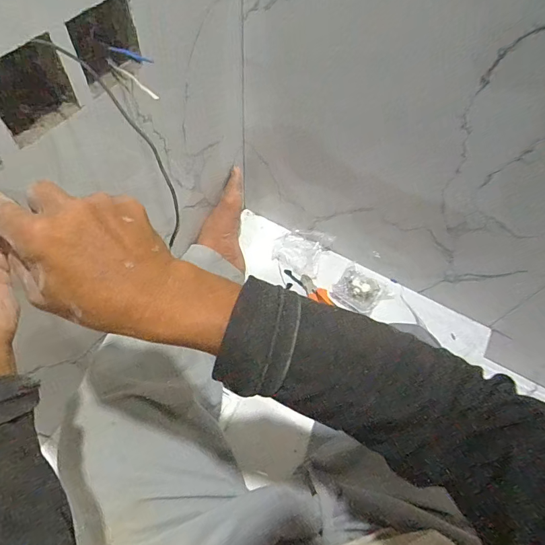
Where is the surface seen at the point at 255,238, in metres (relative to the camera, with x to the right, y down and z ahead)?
(-0.039, -0.077, 0.860)

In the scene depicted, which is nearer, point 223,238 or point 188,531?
point 188,531

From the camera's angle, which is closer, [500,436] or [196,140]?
[500,436]

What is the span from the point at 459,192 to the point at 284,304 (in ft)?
1.410

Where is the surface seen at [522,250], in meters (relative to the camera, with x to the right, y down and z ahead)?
(0.382, -0.033, 0.578)

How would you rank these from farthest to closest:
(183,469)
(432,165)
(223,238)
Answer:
(223,238) > (432,165) > (183,469)

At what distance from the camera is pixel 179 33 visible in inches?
17.93

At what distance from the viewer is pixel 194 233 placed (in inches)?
28.36

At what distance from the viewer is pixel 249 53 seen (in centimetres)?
57.8

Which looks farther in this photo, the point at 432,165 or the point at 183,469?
the point at 432,165

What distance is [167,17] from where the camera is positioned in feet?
1.398

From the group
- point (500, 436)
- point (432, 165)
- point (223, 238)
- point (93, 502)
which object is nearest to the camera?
point (500, 436)

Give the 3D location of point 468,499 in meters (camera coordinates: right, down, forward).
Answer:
(0.129, 0.149, 0.248)

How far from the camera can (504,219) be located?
56.2 centimetres

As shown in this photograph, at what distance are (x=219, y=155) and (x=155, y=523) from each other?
0.556 meters

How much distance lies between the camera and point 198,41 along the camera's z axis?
484mm

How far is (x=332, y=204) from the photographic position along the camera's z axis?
763 millimetres

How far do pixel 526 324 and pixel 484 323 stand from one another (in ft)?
0.229

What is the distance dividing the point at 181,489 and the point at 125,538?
2.84 inches

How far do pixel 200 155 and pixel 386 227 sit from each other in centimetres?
36.9

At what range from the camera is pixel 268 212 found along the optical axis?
0.875m

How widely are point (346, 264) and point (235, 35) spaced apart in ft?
1.521

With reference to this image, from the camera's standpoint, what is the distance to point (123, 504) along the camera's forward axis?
413 millimetres
